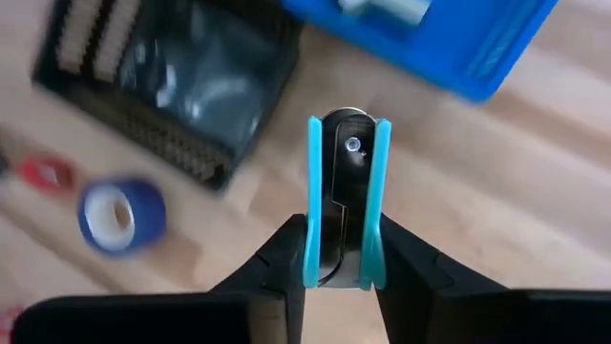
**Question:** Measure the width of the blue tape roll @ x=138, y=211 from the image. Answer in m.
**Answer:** 0.063 meters wide.

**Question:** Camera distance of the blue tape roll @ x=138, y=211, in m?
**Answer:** Its depth is about 0.225 meters.

